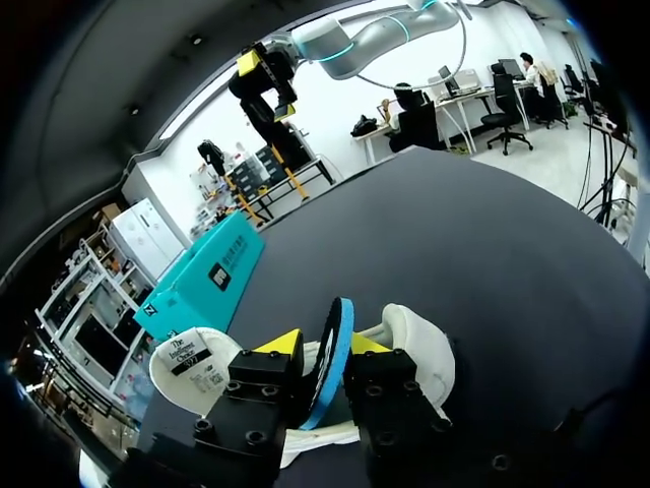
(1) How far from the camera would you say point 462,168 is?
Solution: The z-distance from the camera to point 462,168 is 42.4 centimeters.
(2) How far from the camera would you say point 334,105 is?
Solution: The z-distance from the camera to point 334,105 is 245.9 centimeters.
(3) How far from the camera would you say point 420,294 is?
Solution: The z-distance from the camera to point 420,294 is 24.3 centimeters.
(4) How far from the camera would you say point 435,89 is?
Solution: The z-distance from the camera to point 435,89 is 214.9 centimeters.
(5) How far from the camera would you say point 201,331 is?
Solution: The z-distance from the camera to point 201,331 is 12.2 centimeters.
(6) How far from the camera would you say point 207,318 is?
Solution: The z-distance from the camera to point 207,318 is 38.0 centimeters.
